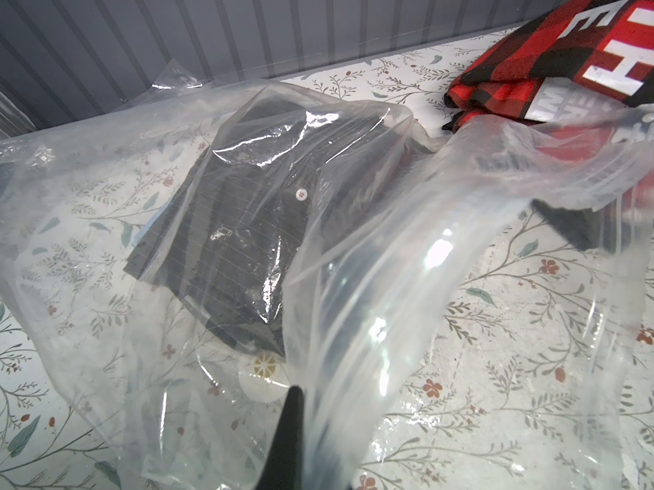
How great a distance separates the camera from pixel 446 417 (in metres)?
0.233

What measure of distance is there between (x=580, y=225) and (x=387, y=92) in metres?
0.291

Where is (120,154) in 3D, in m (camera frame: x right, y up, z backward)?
(-0.331, 0.135, -0.407)

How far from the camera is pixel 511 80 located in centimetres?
32.2

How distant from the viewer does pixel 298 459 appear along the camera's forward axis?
0.212 ft

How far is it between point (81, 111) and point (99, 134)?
0.321ft

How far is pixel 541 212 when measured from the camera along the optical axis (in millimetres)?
318

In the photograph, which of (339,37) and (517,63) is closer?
(517,63)

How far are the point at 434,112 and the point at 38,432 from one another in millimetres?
569

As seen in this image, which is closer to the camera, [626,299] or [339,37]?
[626,299]

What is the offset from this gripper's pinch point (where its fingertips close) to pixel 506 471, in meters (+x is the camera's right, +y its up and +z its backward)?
(0.140, -0.106, -0.122)

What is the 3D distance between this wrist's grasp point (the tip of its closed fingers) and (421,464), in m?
0.182

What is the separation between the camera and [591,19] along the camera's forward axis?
11.33 inches

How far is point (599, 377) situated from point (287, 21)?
55.2cm

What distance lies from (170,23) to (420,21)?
40.5 cm

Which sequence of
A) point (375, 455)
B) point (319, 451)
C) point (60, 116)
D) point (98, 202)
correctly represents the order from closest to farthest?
point (319, 451), point (375, 455), point (98, 202), point (60, 116)

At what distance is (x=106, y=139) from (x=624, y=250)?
687 mm

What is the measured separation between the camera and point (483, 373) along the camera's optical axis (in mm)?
247

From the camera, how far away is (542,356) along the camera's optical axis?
0.252m

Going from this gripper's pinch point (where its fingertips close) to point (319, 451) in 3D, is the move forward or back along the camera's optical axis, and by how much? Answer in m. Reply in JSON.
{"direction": "back", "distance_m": 0.028}

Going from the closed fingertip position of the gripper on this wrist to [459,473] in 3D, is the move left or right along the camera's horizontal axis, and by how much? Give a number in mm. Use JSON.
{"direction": "right", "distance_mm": 107}

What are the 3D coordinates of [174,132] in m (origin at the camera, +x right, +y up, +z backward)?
(-0.247, 0.170, -0.421)

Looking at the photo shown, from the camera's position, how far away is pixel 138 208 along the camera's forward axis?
1.165ft

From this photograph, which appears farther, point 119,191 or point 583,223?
point 119,191

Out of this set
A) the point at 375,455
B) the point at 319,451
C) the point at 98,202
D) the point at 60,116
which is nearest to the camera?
the point at 319,451

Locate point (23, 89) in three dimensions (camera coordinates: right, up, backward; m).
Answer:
(-0.521, 0.251, -0.420)

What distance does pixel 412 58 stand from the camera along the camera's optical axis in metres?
0.471
